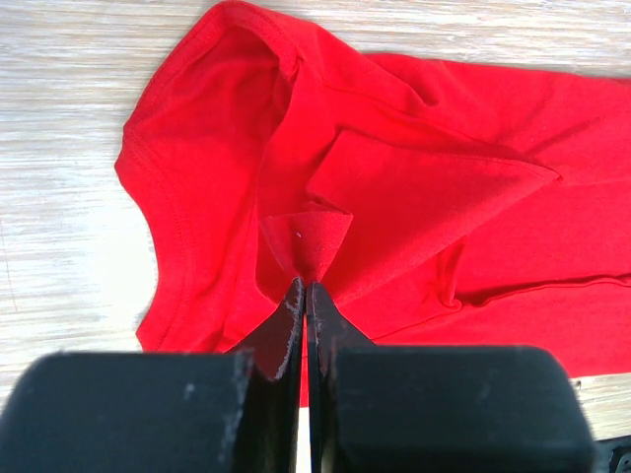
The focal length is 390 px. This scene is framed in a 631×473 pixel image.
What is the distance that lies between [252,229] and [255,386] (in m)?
0.233

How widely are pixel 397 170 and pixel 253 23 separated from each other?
5.08 inches

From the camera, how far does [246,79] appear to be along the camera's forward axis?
236 mm

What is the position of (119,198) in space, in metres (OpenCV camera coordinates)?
(-0.127, -0.026, 0.249)

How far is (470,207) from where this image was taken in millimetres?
268

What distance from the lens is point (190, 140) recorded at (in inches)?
9.47

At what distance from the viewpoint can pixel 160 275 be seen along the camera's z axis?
0.883ft

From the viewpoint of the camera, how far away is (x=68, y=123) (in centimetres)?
22.9

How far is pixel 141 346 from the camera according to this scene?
0.290 m

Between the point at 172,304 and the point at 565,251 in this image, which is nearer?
the point at 172,304

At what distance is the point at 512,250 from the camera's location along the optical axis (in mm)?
317

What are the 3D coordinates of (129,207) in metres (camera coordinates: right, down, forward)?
(-0.122, -0.020, 0.252)

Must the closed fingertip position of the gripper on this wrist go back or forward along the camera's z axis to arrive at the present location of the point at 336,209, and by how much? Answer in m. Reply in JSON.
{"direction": "forward", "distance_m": 0.111}

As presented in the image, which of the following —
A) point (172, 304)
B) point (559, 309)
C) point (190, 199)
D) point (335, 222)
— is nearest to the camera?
point (335, 222)

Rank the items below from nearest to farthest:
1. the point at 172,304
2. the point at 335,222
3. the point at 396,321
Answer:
the point at 335,222, the point at 172,304, the point at 396,321

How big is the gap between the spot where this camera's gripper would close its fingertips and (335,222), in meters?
0.030

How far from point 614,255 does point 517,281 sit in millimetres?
97

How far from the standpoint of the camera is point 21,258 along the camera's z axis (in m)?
0.251

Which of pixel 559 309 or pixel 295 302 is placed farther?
pixel 559 309

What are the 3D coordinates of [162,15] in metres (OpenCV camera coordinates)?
(-0.088, -0.127, 0.218)

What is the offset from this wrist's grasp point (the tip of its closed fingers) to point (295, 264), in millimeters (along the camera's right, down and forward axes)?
(-5, -8, 6)

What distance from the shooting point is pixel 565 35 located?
26.5 centimetres

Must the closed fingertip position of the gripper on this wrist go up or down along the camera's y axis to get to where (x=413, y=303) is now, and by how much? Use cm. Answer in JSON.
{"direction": "down", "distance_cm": 3.4}

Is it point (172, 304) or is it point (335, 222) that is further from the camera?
point (172, 304)

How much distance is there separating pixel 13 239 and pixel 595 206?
43.0 cm

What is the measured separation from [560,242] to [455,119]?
0.493 feet

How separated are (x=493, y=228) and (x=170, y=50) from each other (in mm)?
262
